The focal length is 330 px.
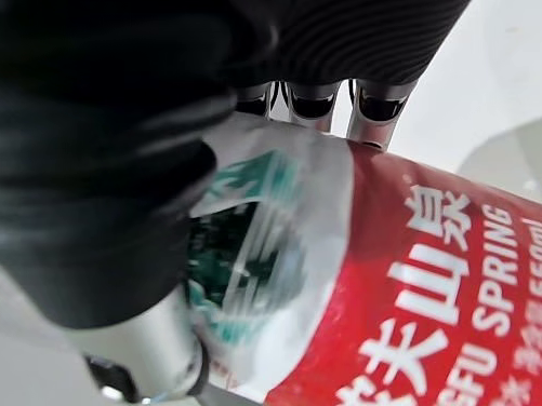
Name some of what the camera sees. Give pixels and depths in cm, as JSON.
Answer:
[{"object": "label", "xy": [438, 289], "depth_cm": 7.7}]

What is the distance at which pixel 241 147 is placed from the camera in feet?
0.29

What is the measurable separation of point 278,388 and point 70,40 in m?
0.08

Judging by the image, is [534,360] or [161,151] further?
[534,360]

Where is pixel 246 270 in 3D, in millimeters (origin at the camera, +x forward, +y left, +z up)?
(79, 6, -16)

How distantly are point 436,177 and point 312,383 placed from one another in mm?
65

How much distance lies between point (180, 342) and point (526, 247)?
0.292 ft

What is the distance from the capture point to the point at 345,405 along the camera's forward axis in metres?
0.08

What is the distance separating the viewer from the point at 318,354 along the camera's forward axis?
0.08m

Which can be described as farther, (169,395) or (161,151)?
(169,395)

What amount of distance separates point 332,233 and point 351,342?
0.084 ft

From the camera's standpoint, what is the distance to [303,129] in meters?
0.10

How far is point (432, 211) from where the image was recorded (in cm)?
8.4

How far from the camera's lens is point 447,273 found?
7.8 centimetres

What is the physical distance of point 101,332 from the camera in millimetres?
66

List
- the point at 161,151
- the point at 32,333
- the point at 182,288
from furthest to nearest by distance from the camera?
the point at 32,333 → the point at 182,288 → the point at 161,151

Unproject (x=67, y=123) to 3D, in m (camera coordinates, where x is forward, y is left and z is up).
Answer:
(0.042, 0.025, 0.010)

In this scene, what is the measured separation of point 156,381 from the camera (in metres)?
0.08
